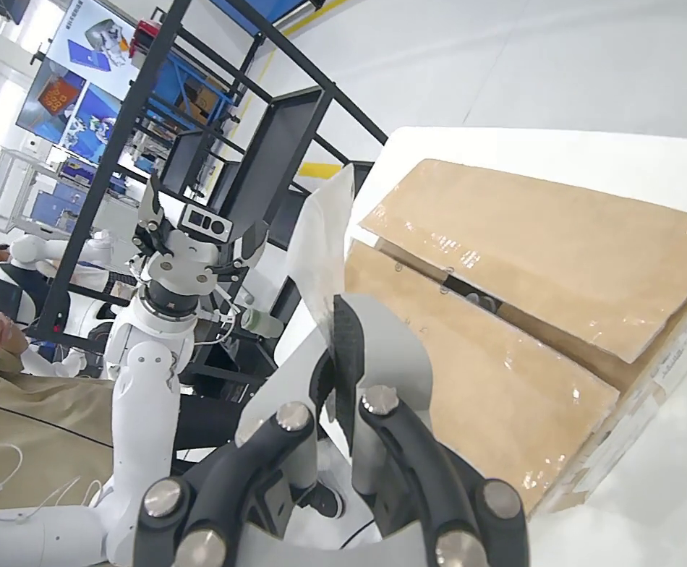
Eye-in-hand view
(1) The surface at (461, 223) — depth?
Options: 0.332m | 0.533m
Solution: 0.332m
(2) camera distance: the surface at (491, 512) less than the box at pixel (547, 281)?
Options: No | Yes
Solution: Yes
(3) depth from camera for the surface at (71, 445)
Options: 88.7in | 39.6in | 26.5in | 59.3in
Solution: 26.5in
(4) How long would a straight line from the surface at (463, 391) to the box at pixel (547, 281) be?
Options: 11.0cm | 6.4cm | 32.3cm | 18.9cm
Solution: 11.0cm
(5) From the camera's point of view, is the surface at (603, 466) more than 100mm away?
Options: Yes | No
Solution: Yes
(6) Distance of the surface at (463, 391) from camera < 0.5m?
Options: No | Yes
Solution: Yes
